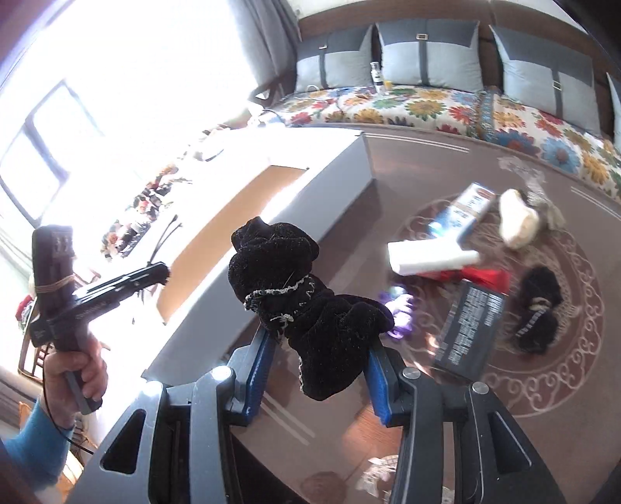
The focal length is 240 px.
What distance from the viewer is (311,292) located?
10.0cm

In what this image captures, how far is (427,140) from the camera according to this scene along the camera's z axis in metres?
0.446

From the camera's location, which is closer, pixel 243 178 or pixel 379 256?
pixel 379 256

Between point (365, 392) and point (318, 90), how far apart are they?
1.592 metres

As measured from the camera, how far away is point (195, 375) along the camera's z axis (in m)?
0.288

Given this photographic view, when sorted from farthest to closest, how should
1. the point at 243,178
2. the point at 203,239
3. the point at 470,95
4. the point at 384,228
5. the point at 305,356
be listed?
the point at 470,95
the point at 243,178
the point at 203,239
the point at 384,228
the point at 305,356

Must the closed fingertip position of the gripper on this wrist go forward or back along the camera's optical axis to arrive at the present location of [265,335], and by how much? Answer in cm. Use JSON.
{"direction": "back", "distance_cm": 3.2}

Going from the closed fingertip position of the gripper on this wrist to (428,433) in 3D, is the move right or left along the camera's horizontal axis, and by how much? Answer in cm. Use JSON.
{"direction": "right", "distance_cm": 3.0}

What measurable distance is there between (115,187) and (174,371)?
1.783 m

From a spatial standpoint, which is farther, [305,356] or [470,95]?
[470,95]

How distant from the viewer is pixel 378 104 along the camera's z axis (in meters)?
0.810

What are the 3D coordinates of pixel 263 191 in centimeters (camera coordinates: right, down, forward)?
(-11.6, -17.0, 51.7)

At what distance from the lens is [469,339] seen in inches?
7.47

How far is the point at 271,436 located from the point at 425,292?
0.257 meters

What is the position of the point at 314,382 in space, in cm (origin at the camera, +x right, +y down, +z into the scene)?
(0.0, 5.1, 9.6)

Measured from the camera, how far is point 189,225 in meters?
0.501

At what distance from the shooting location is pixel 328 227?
38.5cm

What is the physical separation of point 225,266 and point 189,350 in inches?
4.91

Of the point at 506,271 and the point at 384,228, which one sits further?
the point at 384,228

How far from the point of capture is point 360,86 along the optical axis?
1.055m

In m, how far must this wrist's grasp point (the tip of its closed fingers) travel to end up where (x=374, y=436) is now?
0.168

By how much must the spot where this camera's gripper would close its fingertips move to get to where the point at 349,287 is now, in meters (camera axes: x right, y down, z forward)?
(0.045, -0.008, 0.182)

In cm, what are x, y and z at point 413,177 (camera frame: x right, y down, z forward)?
(18.2, -16.3, 39.2)

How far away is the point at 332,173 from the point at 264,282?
0.285 m

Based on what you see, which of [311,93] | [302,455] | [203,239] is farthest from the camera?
[311,93]

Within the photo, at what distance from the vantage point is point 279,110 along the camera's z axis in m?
1.188

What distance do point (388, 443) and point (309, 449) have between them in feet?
0.282
